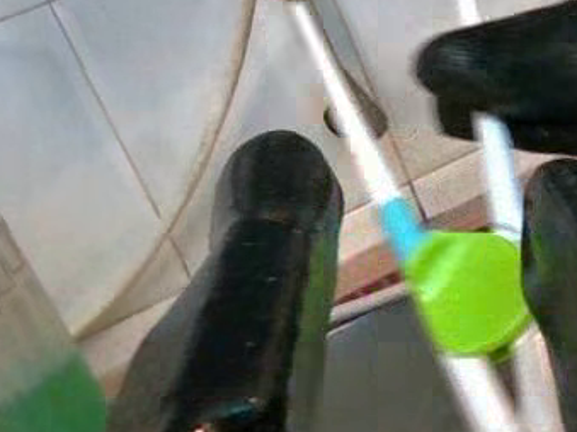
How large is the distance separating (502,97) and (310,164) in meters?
0.074

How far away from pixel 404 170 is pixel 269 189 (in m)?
0.467

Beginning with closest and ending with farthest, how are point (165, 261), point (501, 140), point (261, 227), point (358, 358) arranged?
point (261, 227)
point (501, 140)
point (358, 358)
point (165, 261)

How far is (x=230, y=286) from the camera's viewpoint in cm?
7.0

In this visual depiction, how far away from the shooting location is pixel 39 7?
1.615ft

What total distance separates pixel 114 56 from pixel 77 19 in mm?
36

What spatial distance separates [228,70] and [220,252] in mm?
402

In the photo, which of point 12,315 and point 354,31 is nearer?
point 12,315

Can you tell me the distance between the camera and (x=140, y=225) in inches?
20.77

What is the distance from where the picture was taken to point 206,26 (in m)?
0.506

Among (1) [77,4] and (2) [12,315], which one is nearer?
(2) [12,315]

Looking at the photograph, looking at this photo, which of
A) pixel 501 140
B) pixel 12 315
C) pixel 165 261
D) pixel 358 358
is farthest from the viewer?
pixel 165 261

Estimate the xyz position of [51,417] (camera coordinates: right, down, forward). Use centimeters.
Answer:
(-11.5, 9.8, 36.5)

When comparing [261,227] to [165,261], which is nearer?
[261,227]

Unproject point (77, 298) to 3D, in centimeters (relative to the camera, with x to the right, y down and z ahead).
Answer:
(-15.2, 5.9, 53.2)

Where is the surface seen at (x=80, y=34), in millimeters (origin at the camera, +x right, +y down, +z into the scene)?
(-146, -130, 498)

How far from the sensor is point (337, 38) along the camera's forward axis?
1.695ft

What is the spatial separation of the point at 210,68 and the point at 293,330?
465 millimetres

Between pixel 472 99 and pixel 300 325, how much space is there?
108 mm

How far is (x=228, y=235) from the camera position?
0.266 feet

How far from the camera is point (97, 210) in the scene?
1.714ft

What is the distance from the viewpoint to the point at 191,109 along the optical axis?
1.694 feet

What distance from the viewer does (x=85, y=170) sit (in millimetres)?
516
